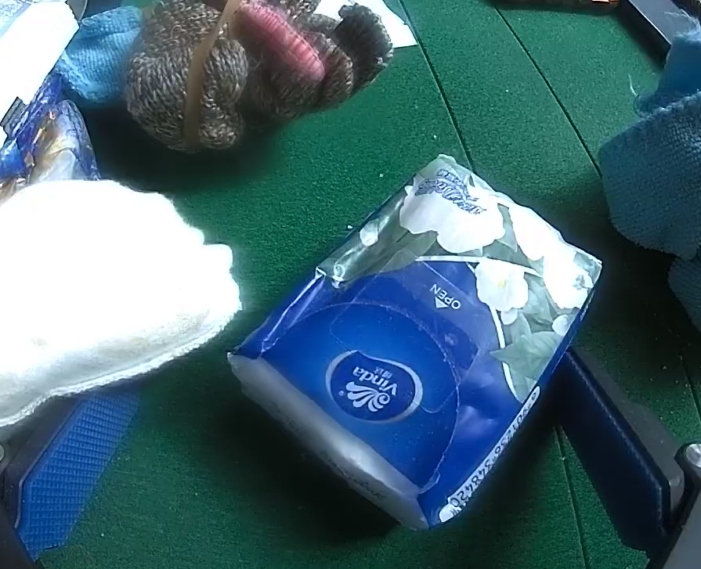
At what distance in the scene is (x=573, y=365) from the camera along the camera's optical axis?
0.327ft

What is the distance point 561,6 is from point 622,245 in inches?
5.90

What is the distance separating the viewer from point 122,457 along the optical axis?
103mm

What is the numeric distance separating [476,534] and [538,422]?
31 mm

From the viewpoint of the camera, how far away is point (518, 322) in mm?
87

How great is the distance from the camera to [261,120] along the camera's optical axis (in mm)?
132

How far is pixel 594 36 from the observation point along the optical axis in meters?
0.193

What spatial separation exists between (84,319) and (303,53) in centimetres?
8.6

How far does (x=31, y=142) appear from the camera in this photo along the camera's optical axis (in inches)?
3.93

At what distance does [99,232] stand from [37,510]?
5.0 cm

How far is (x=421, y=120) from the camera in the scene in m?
0.157

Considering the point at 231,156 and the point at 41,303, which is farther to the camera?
the point at 231,156

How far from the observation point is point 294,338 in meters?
0.080

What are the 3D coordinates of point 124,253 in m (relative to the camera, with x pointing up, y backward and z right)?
(0.004, -0.076, -0.039)

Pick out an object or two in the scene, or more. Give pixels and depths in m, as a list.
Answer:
- blue tissue pack [417,336]: 0.082 m

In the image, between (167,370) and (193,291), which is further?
(167,370)

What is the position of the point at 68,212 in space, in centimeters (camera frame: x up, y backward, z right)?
(1.1, -7.3, -4.9)
